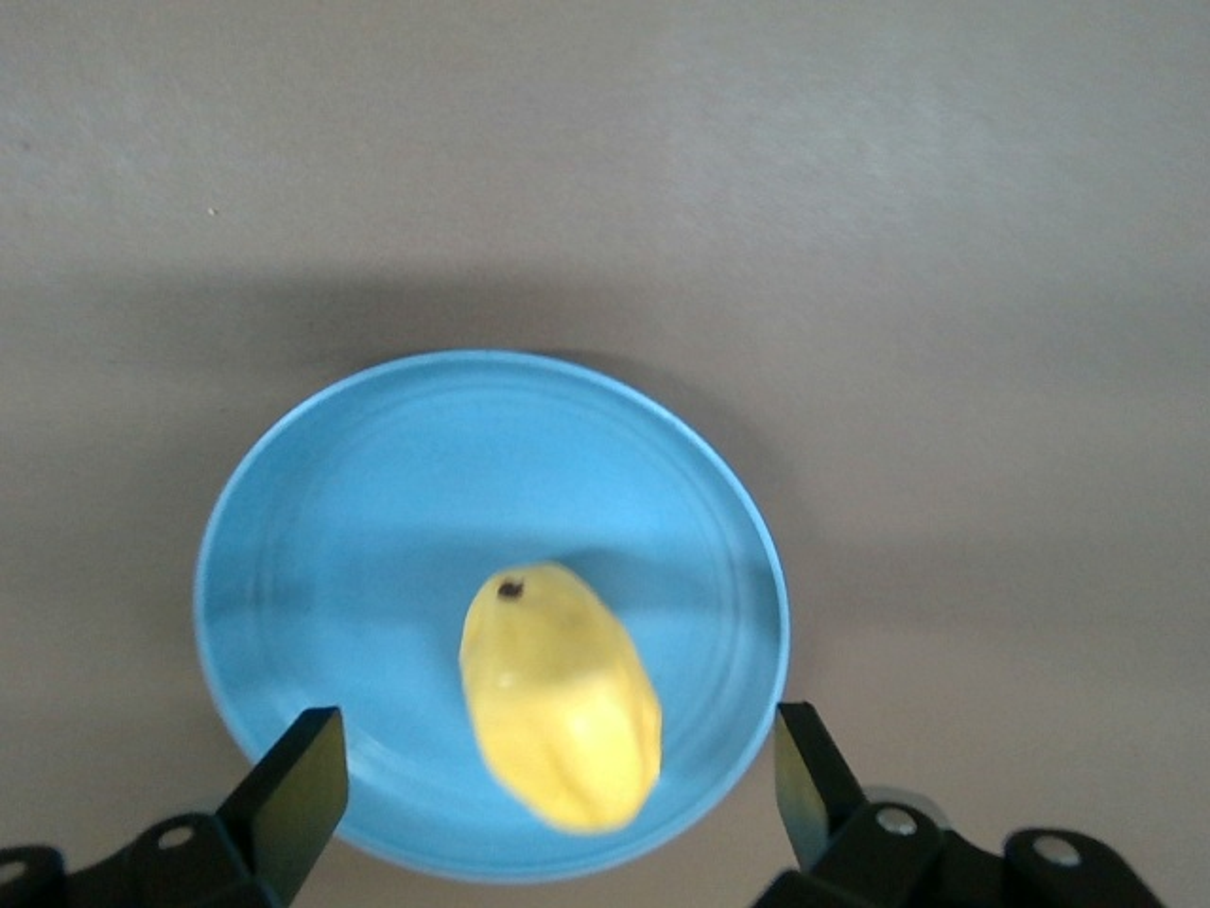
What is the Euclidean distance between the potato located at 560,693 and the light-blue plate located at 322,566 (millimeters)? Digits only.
101
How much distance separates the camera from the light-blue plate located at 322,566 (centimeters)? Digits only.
25.5
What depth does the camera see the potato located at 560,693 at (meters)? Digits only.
0.211
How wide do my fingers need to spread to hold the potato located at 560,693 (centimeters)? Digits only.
5.6
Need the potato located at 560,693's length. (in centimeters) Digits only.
8.6
